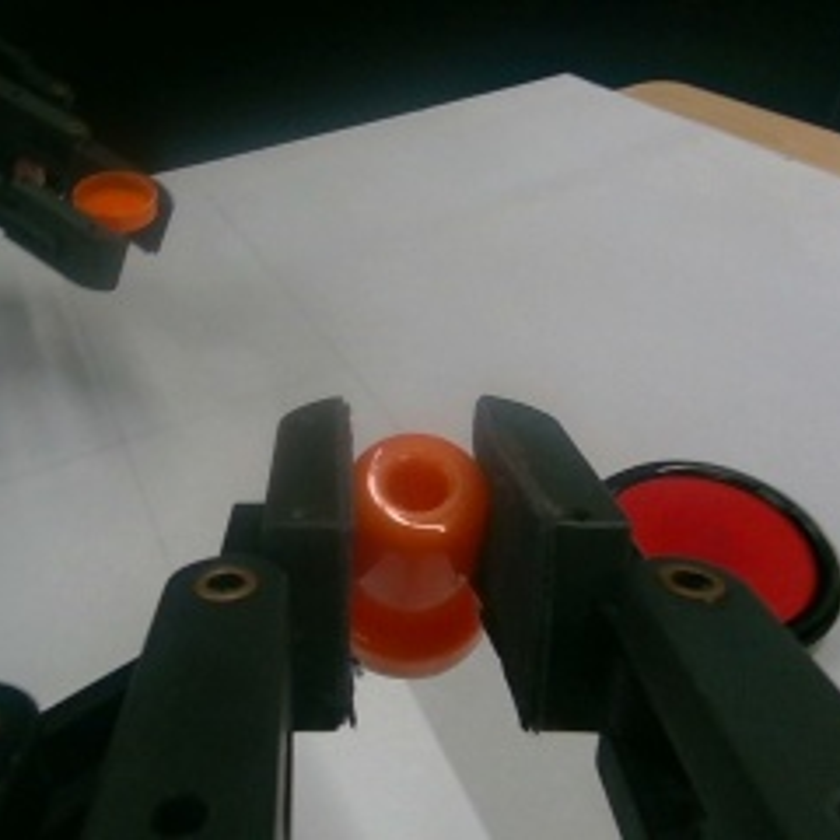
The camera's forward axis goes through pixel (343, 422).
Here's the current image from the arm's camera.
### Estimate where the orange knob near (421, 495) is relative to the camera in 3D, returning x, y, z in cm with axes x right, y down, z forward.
(1.0, 0.9, 9.6)

